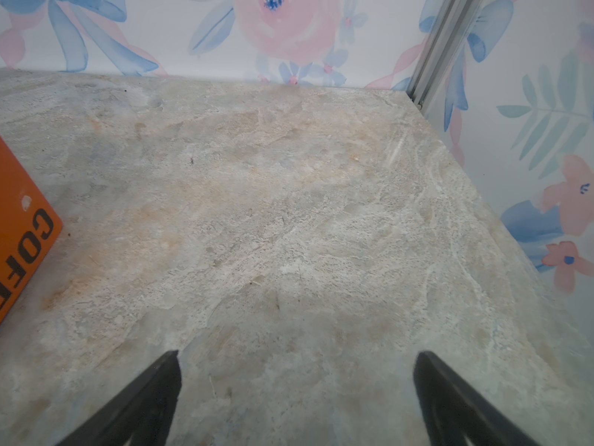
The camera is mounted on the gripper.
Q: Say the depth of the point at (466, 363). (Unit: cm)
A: ~17.0 centimetres
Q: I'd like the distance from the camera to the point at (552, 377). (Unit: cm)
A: ~17.1 centimetres
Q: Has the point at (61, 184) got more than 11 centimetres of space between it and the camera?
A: yes
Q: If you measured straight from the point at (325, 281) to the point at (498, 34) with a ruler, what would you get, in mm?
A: ~373 millimetres
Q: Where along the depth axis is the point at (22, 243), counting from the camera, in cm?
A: ~15.6 centimetres
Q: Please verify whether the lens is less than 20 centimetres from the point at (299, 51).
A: no
